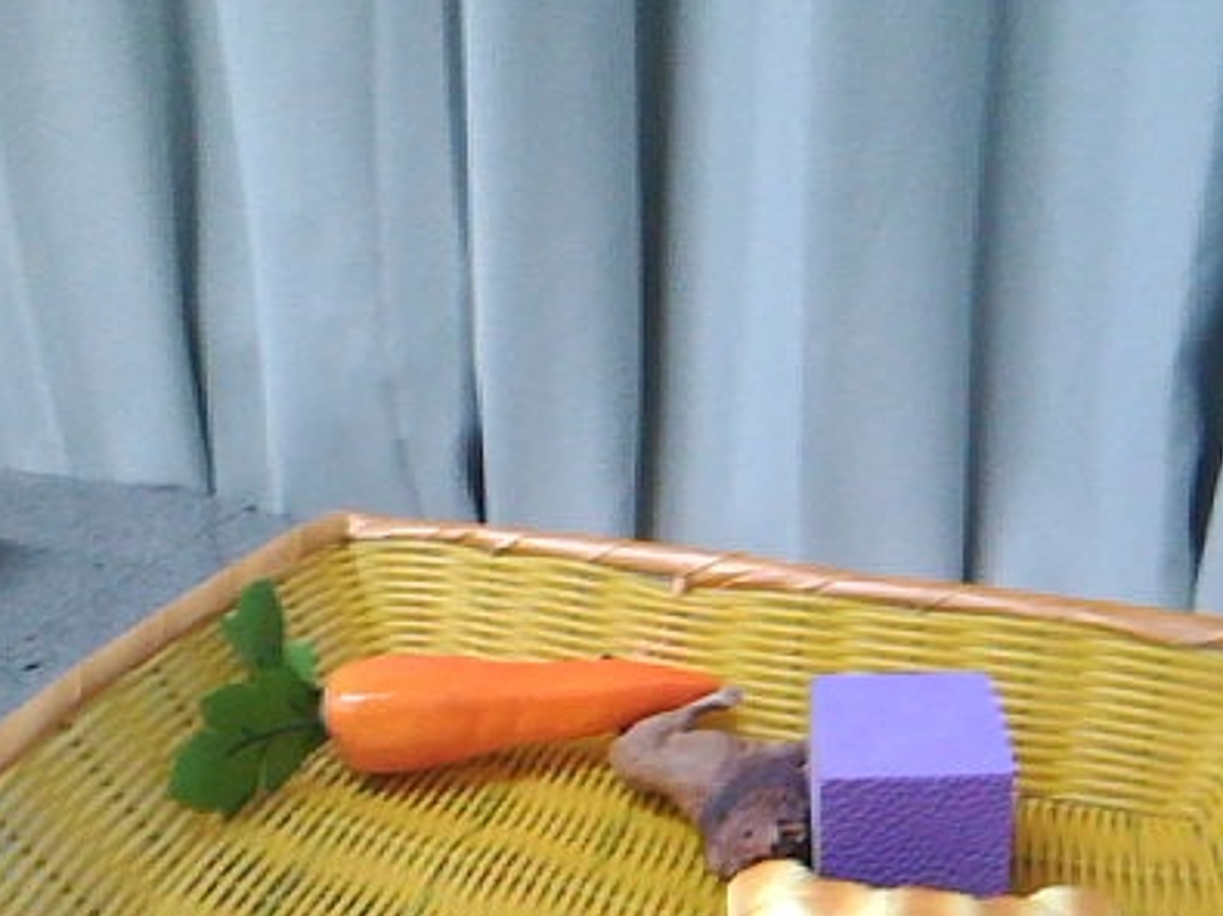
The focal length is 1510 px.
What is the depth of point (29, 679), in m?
0.613
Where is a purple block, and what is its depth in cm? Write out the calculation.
Position in the image: (905, 747)
Edges: (812, 784), (1014, 784)
Apparent size = 1014 - 812 = 202 px
True size ~ 5.9 cm
Depth = focal length * true size / apparent size = 1510 * 5.9 / 202 = 44.1 cm
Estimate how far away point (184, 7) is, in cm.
71.3
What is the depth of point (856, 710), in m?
0.476
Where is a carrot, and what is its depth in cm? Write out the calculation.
Position in the image: (397, 710)
Edges: (323, 713), (651, 713)
Apparent size = 651 - 323 = 328 px
True size ~ 11.3 cm
Depth = focal length * true size / apparent size = 1510 * 11.3 / 328 = 52.0 cm
